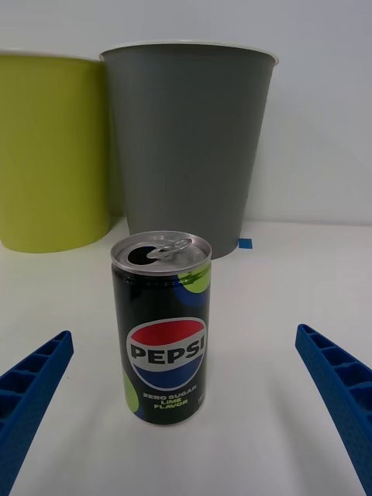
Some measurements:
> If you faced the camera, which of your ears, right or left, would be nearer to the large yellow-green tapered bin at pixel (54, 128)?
right
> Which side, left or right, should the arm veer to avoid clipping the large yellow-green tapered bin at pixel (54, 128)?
right
